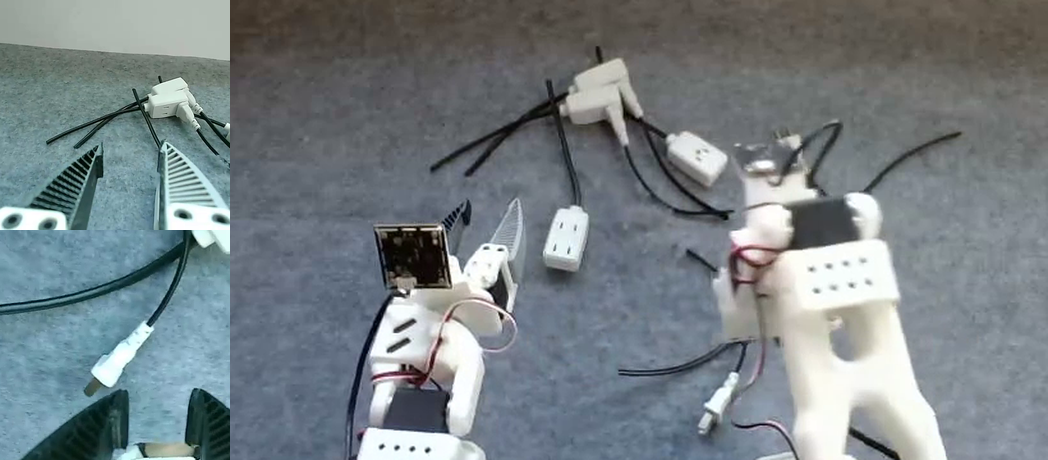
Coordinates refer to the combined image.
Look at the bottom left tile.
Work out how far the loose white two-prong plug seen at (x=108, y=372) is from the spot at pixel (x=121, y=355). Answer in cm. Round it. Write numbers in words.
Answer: One centimetre
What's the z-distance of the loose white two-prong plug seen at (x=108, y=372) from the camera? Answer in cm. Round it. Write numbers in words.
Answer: Nineteen centimetres
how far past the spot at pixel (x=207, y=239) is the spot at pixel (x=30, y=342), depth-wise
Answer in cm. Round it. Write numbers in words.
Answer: Five centimetres
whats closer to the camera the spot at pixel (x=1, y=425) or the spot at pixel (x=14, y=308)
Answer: The spot at pixel (x=14, y=308)
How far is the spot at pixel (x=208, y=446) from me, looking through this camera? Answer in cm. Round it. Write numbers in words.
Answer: Ten centimetres
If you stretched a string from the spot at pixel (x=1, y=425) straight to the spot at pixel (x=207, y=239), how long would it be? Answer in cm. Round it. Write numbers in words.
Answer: Seventeen centimetres
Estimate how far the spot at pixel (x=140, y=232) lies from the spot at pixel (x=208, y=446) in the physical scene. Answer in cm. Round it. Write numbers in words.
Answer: Eleven centimetres
